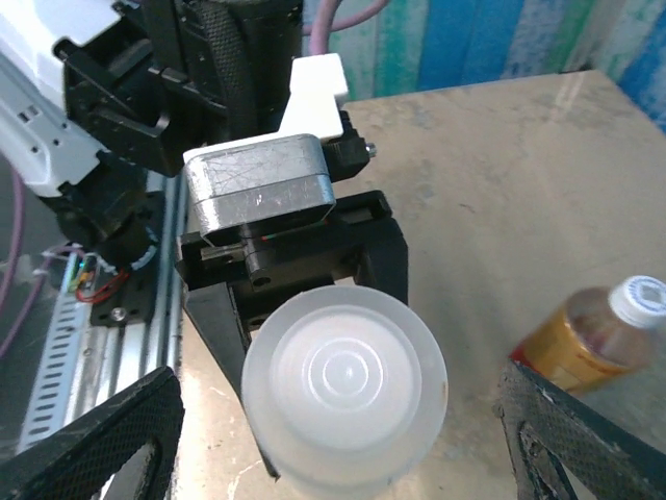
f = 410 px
If the pale grey cap located at (343, 385) were moved to exactly where the tiny white cap located at (640, 300) is, would it look bigger in the photo? -> No
After a horizontal mirror of the image, is the pale grey cap located at (343, 385) found to the right or left of the tiny white cap located at (640, 300)? -> Right
If the pale grey cap located at (343, 385) is going to bump into the tiny white cap located at (640, 300) by moving sideways, it has to move which way in the picture, right or left? -> Right
In a depth map where nearer surfaces are rendered brighter, which of the tiny white cap located at (640, 300) or the pale grey cap located at (343, 385) would appear brighter? -> The pale grey cap
